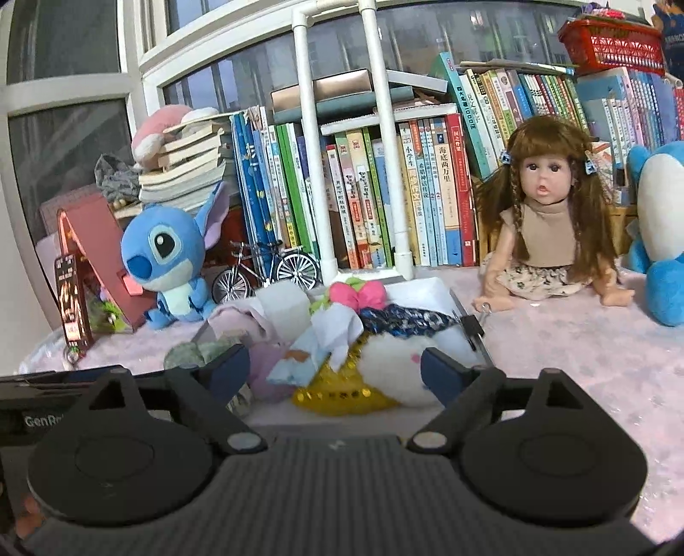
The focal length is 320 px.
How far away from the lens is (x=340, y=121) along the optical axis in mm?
425

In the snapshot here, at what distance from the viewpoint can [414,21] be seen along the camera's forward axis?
1.737ft

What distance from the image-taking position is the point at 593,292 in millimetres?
306

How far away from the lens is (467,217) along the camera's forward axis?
1.372 ft

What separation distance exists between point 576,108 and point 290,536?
57.9 centimetres

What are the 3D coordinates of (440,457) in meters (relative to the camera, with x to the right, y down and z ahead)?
(0.019, 0.034, 0.050)

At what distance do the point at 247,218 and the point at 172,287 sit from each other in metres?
0.165

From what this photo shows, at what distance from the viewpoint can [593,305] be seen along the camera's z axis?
287mm

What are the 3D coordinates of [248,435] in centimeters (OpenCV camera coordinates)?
(-1.9, 3.3, 5.8)

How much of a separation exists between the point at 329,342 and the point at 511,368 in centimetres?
16.5

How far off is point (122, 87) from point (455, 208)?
2.771 feet

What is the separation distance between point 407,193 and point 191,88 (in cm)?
66.4

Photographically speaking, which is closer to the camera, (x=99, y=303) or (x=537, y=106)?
(x=537, y=106)

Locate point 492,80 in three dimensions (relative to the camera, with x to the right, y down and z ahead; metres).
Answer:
(0.233, -0.292, 0.378)

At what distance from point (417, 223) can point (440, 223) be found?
0.118 feet

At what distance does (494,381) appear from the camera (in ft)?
0.266

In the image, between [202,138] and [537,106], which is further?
[202,138]

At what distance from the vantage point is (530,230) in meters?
0.328

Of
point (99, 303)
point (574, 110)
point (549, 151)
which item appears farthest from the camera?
point (99, 303)

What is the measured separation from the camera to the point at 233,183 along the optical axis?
0.468 m

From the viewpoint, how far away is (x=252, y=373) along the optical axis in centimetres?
26.9

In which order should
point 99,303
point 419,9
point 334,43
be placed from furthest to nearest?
point 334,43 → point 419,9 → point 99,303

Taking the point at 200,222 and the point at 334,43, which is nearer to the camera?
the point at 200,222
